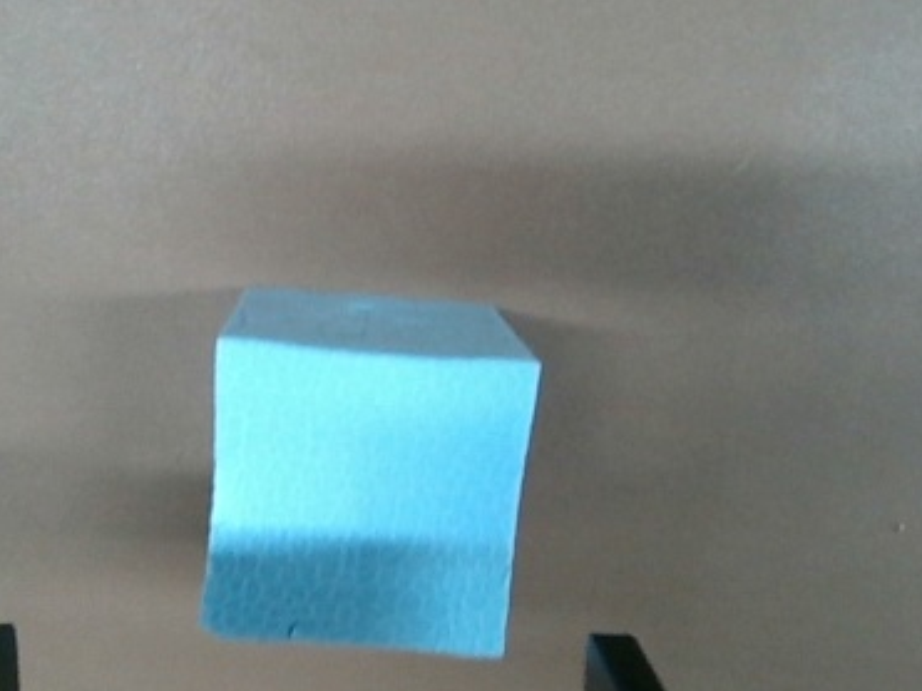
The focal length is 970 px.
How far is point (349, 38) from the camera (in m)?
0.219
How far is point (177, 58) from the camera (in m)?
0.218
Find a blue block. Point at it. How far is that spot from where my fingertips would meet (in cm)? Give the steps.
Where the fingertips would meet: at (302, 690), depth: about 16.4 cm
Blue block: at (374, 416), depth: about 17.2 cm
Ahead = object depth - fingertip depth = 17.2 - 16.4 = 0.8 cm
Right of the fingertips: about 1.2 cm
Down from the fingertips: about -4.6 cm
Straight-line distance = sqrt(ahead^2 + right^2 + down^2) = sqrt(0.8^2 + 1.2^2 + (-4.6)^2) = 4.8 cm
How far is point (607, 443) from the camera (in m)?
0.236
